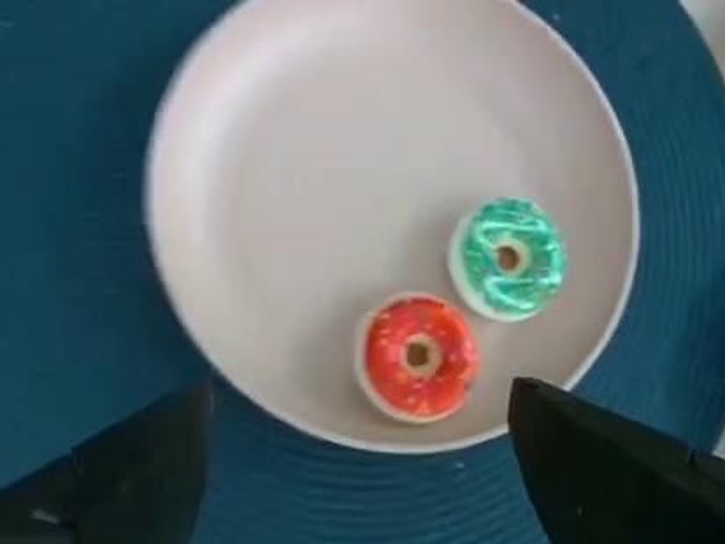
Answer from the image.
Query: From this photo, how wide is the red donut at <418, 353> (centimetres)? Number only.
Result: 4.7
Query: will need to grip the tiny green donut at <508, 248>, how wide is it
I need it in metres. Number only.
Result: 0.047
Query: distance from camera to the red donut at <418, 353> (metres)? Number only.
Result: 0.222
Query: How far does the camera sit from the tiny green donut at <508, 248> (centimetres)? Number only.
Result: 23.5
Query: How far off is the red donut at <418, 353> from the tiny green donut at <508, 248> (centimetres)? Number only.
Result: 5.9
